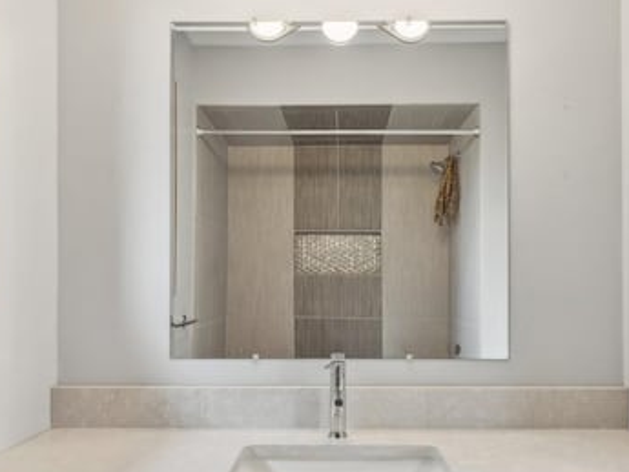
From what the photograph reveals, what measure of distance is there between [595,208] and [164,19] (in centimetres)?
131

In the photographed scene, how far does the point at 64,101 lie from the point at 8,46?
26 centimetres

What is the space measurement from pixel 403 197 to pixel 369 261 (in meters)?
0.20

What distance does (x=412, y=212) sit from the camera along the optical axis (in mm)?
1750

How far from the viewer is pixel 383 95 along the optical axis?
1.79 metres

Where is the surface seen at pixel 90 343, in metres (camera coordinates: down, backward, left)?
(0.30, -1.76, 0.63)

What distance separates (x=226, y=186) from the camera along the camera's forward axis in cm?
178

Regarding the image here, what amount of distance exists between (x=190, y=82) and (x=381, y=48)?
545mm

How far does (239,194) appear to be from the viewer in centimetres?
178

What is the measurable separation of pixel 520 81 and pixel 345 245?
0.67 metres

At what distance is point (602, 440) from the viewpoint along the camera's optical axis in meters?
1.54

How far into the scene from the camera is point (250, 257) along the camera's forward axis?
1764 mm

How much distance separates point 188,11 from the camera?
6.03ft

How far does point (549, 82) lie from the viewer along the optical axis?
1791 millimetres

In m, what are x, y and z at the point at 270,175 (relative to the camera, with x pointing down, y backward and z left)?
(-0.16, -1.77, 0.12)

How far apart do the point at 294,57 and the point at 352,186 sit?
400mm

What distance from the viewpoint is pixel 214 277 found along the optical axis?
1.77 meters

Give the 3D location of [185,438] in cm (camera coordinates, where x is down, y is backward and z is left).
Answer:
(52, -158, 33)

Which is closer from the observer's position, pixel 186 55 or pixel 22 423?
pixel 22 423
